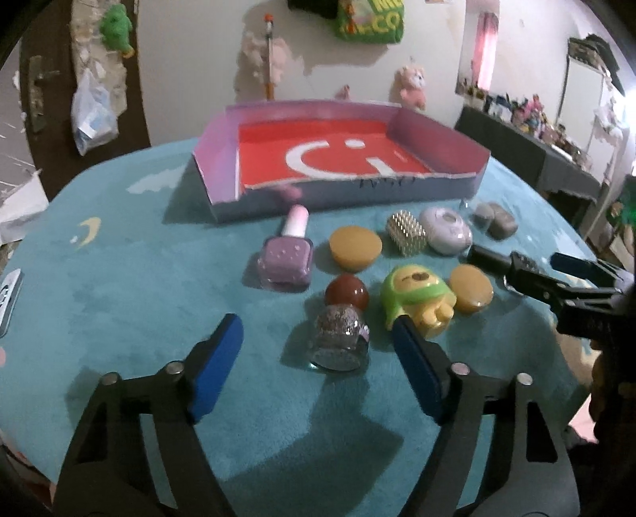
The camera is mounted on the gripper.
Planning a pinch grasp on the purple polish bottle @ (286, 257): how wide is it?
3.3 centimeters or so.
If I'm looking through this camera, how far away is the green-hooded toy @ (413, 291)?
Its depth is about 12.3 centimeters.
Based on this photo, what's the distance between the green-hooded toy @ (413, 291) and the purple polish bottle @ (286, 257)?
Roughly 8.1 centimeters.
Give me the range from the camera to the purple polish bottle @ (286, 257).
15.6 centimeters.
